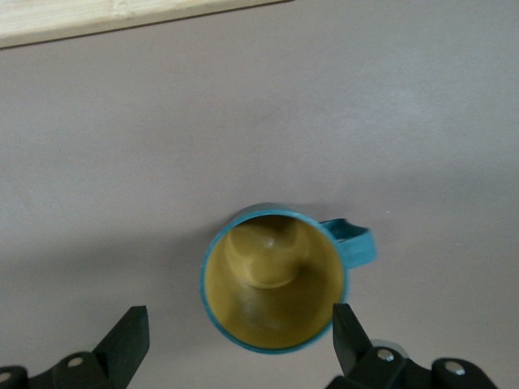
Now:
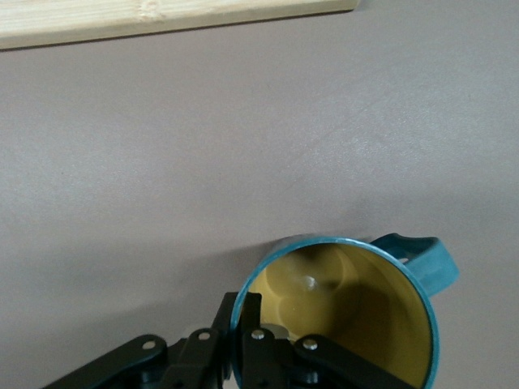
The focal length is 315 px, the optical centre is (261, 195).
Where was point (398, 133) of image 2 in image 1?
[338, 104]
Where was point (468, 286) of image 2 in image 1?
[400, 231]
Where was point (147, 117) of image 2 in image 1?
[126, 101]
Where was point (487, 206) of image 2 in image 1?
[416, 163]
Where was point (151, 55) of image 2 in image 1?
[126, 47]
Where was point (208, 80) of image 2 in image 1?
[175, 66]
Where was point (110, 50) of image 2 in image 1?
[91, 44]
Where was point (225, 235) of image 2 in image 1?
[196, 196]
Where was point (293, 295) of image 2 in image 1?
[253, 242]
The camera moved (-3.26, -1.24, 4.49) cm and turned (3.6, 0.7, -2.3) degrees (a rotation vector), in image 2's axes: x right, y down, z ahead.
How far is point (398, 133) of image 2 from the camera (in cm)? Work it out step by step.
Same point in image 1: (338, 104)
Lens distortion: small
With the camera's turn undone = (338, 104) rotated by (-3.6, -0.7, 2.3) degrees = (336, 128)
Disparity in x = 336 - 398 = -62 px
Pixels from centre = 336 - 261 = 75 px
Depth = (focal length · move right - pixels from centre · move ahead) / disparity = (315 · (-3.26) - 75 · 4.49) / (-62) = (-1026.9 - 336.75) / (-62) = -1363.65 / (-62) = 22.0 cm
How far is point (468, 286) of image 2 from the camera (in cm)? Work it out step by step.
Same point in image 1: (400, 231)
Lens distortion: small
With the camera's turn undone = (400, 231) rotated by (-3.6, -0.7, 2.3) degrees = (395, 256)
Disparity in x = 395 - 468 = -73 px
Pixels from centre = 395 - 261 = 134 px
Depth = (focal length · move right - pixels from centre · move ahead) / disparity = (315 · (-3.26) - 134 · 4.49) / (-73) = (-1026.9 - 601.66) / (-73) = -1628.56 / (-73) = 22.3 cm
